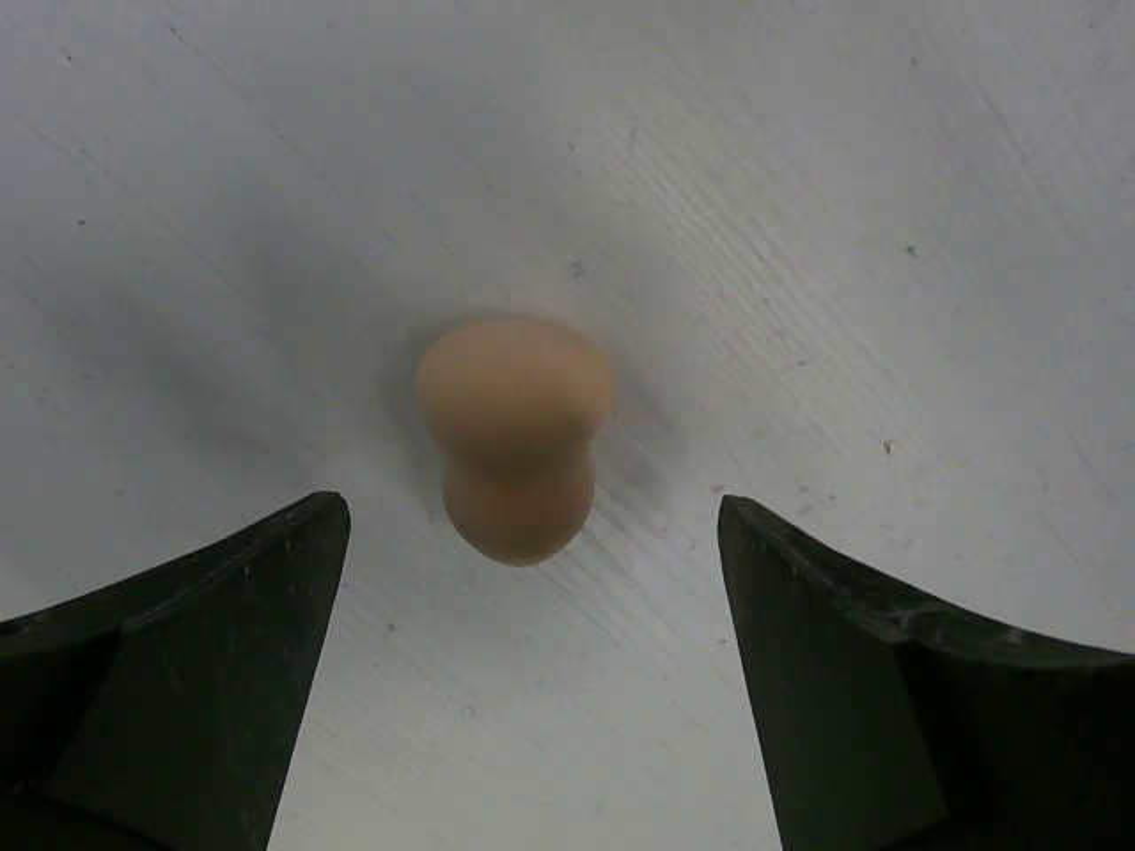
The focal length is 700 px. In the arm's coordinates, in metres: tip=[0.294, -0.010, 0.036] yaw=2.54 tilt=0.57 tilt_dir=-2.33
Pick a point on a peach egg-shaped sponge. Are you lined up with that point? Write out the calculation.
Peach egg-shaped sponge: pixel (516, 435)
Where the gripper would land: (528, 505)
Offset right in the image ≈ -0.001 m
Offset up in the image ≈ 0.016 m
Image right, in the arm's axes = (cos(yaw), sin(yaw)) = (cos(2.54), sin(2.54)) = (-0.824, 0.566)
Image up, in the arm's axes = (-sin(yaw), cos(yaw)) = (-0.566, -0.824)
Move = offset right · image right + offset up · image up = -0.001 · (-0.824, 0.566) + 0.016 · (-0.566, -0.824) = (-0.008, -0.014) m
Goal = tip + move = (0.294, -0.010) + (-0.008, -0.014) = (0.286, -0.024) m
Distance to move = √((-0.008)² + (-0.014)²) = 0.016 m
Lined up (within 0.02 m)? 0.016 < 0.02, so yes
